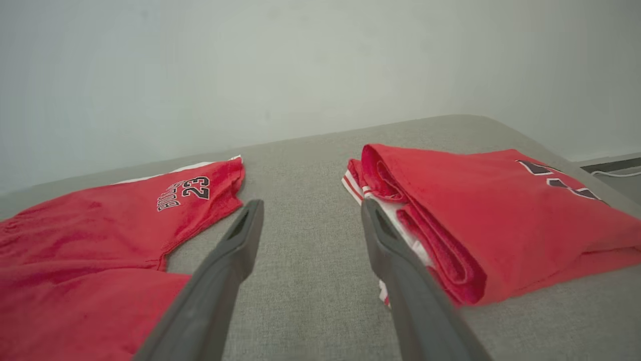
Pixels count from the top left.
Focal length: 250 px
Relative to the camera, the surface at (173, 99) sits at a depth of 0.541 meters.
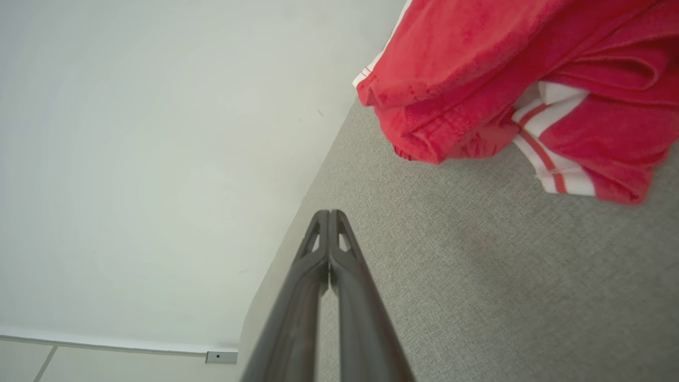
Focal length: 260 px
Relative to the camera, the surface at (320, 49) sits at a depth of 0.481 meters.
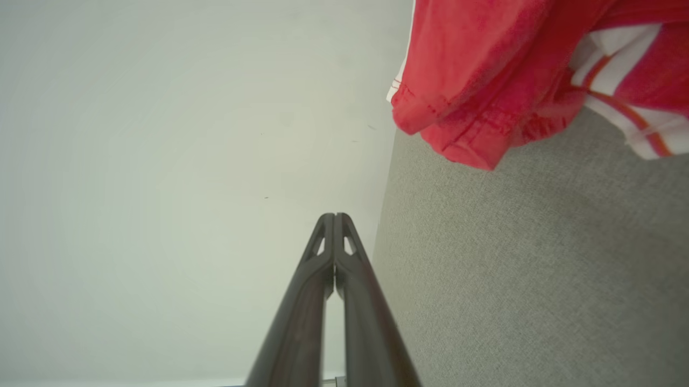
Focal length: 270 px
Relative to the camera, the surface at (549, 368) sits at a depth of 0.138 meters.
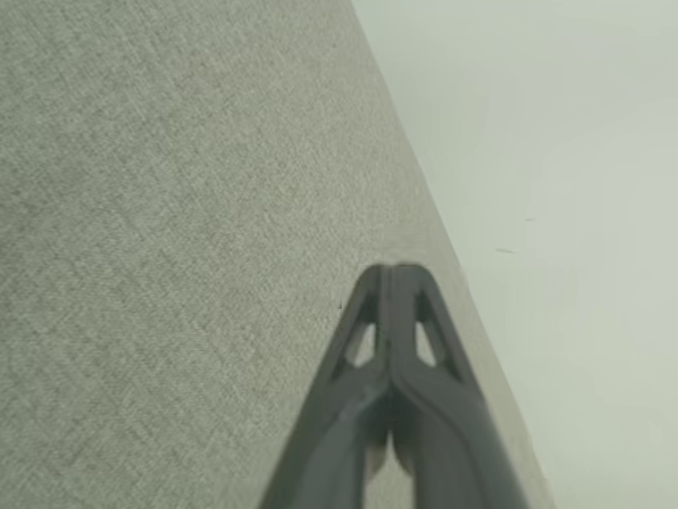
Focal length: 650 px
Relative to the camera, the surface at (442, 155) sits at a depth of 0.624 meters.
